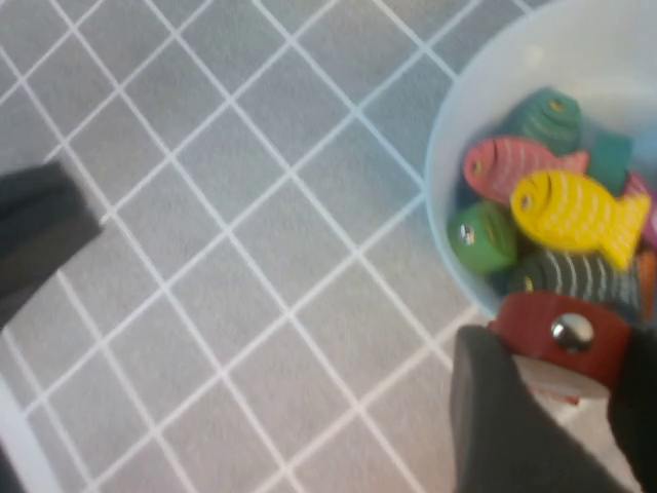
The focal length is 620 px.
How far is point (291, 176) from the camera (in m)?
0.272
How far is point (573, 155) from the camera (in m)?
0.213
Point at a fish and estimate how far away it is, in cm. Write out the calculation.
Pixel: (577, 218)
Endpoints: (510, 196), (640, 234)
Size in pixels = √((640 - 510)² + (234 - 196)²) = 135 px
Physical size ≈ 4.2 cm
Distance from the camera = focal length × physical size / size in pixels = 620 × 4.2 / 135 = 19.3 cm
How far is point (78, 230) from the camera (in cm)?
29.3
